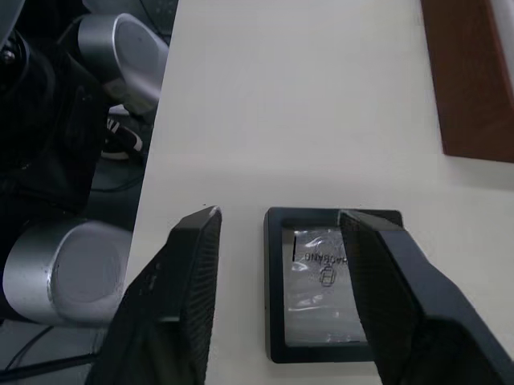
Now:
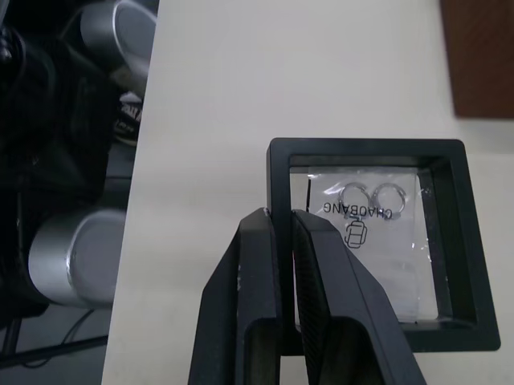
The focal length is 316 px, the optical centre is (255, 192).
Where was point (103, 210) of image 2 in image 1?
[88, 222]
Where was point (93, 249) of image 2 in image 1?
[75, 262]
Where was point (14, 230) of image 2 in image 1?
out of view
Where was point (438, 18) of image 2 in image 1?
[428, 66]
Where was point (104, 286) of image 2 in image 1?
[86, 303]
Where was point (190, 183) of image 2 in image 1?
[202, 200]
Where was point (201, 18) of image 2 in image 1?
[215, 42]
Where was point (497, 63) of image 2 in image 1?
[484, 111]
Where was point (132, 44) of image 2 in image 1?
[128, 57]
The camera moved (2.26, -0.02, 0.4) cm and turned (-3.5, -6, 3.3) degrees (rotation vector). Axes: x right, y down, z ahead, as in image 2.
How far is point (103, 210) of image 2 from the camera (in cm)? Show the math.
In image 1: (88, 222)
Lens distortion: small
With the camera's turn undone = (88, 222) rotated by (3.5, 6, -3.3) degrees = (130, 210)
Shift in x = 130 - 103 = 27 px
Pixels from centre = 130 - 255 = -125 px
Depth = (focal length * move right - pixels from centre * move ahead) / shift = (316 * 2.26 - (-125) * 0.4) / 27 = (714.16 - (-50)) / 27 = 764.16 / 27 = 28.3 cm
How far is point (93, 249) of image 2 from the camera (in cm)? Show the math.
In image 1: (75, 262)
Lens distortion: small
With the camera's turn undone = (75, 262) rotated by (3.5, 6, -3.3) degrees = (122, 248)
Shift in x = 122 - 93 = 29 px
Pixels from centre = 122 - 255 = -133 px
Depth = (focal length * move right - pixels from centre * move ahead) / shift = (316 * 2.26 - (-133) * 0.4) / 29 = (714.16 - (-53.2)) / 29 = 767.36 / 29 = 26.5 cm
